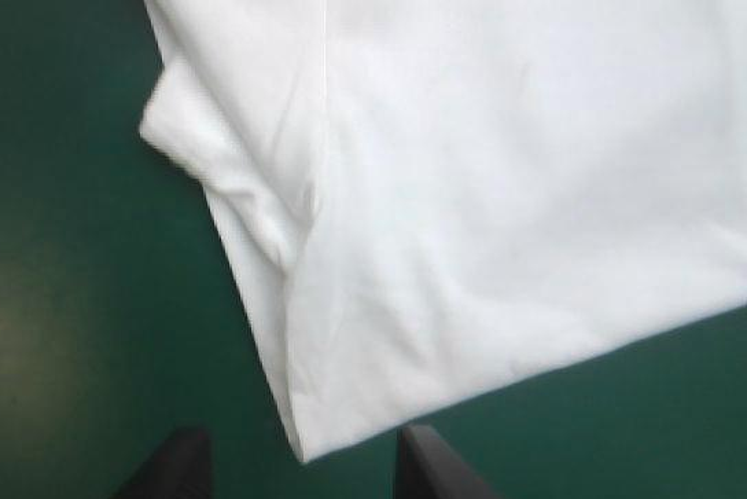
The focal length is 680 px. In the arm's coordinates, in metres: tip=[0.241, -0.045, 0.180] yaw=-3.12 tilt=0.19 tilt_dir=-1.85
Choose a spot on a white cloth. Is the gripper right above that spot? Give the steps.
White cloth: pixel (470, 195)
Spot straight below the gripper: (289, 346)
Offset right in the picture ≈ 0.056 m
Offset up in the picture ≈ 0.043 m
Picture right, in the arm's axes = (cos(yaw), sin(yaw)) = (cos(-3.12), sin(-3.12)) = (-1.000, -0.022)
Picture up, in the arm's axes = (-sin(yaw), cos(yaw)) = (0.022, -1.000)
Move = offset right · picture right + offset up · picture up = 0.056 · (-1.000, -0.022) + 0.043 · (0.022, -1.000) = (-0.055, -0.044) m
New position = tip + move = (0.241, -0.045) + (-0.055, -0.044) = (0.186, -0.089) m
Length of the move = √((-0.055)² + (-0.044)²) = 0.070 m
Lined up (within 0.02 m)? 0.070 ≥ 0.02, so no
